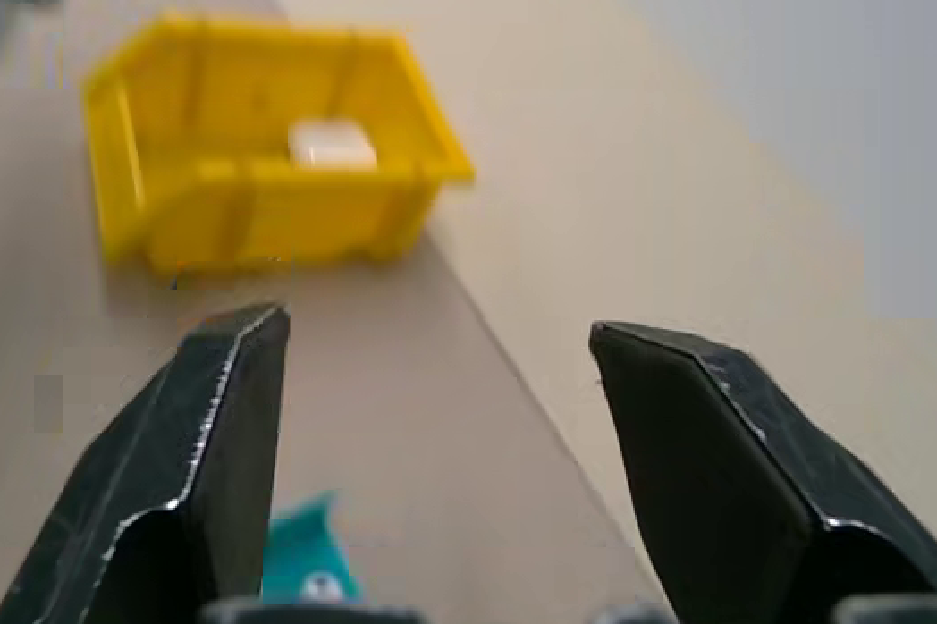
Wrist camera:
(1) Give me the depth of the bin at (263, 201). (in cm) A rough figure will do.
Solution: approx. 32 centimetres
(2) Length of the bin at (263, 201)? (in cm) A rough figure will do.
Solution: approx. 18 centimetres
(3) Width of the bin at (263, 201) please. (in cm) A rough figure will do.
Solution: approx. 12 centimetres
